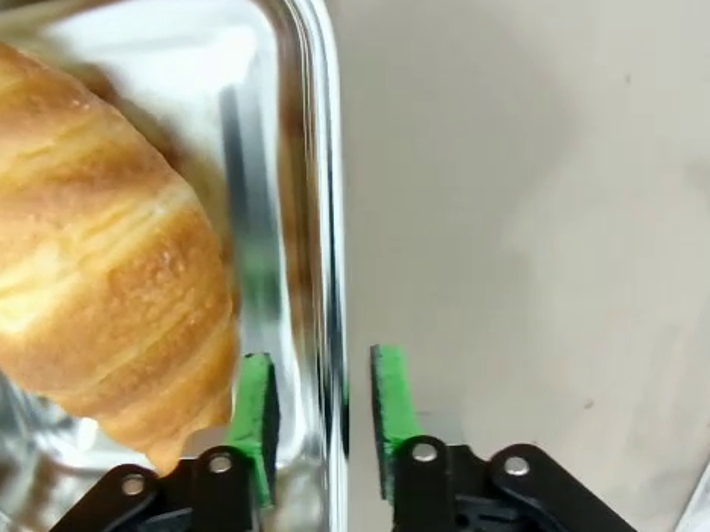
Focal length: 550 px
Query: Which is further into the scene, the spot at pixel 241,228 or the croissant at pixel 75,231?
Result: spot at pixel 241,228
Query: Estimate the real-world distance between the croissant at pixel 75,231 and the spot at pixel 23,137. Use centimeters. Digits only.
Result: 2.6
Query: Less than 8cm from the camera: is that where the spot at pixel 455,355 is? Return a boolean.
Result: False
